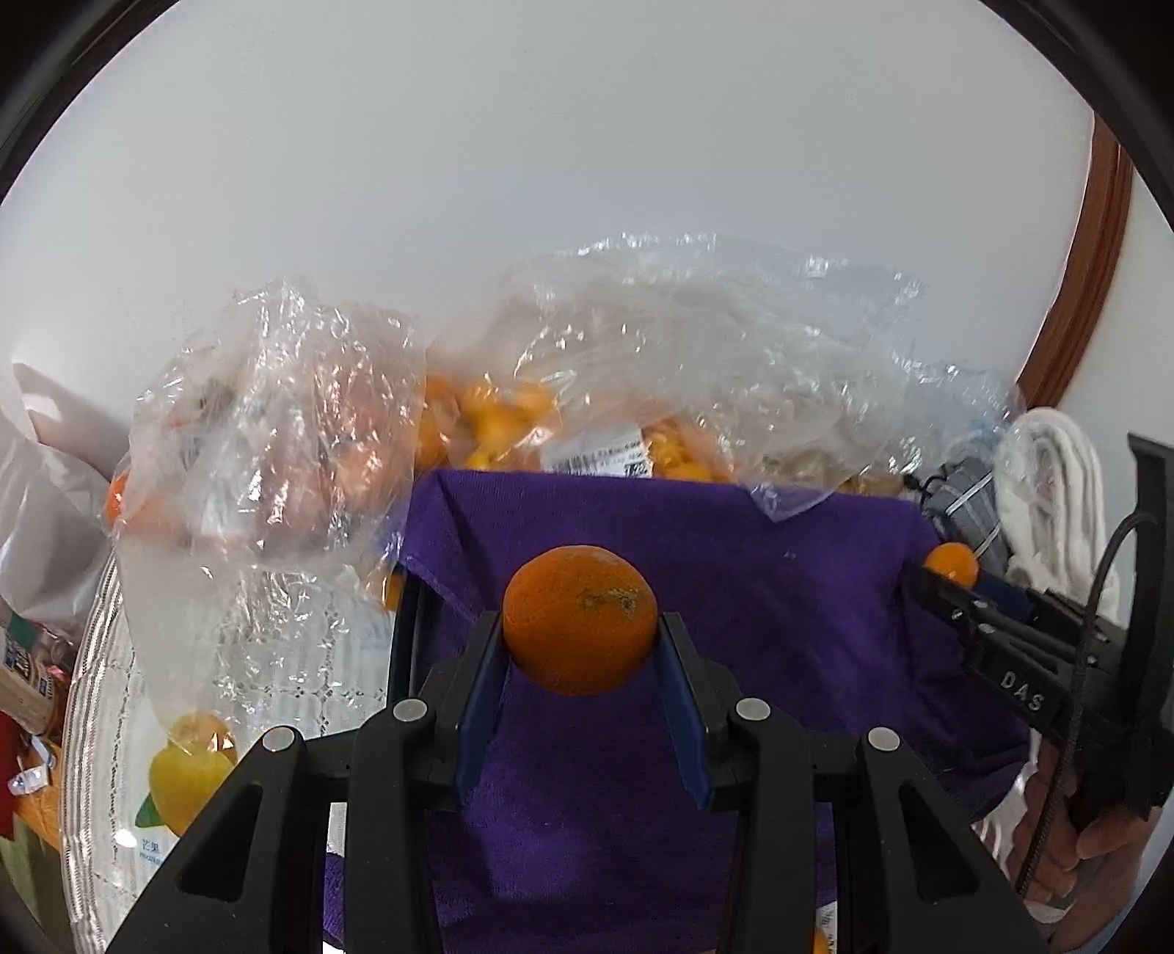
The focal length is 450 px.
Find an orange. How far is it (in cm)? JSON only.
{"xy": [577, 610], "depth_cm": 10.4}
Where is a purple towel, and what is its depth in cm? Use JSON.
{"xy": [580, 846], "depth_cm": 13.2}
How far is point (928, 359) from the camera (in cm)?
32.7
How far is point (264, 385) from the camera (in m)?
0.168
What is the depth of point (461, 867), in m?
0.117
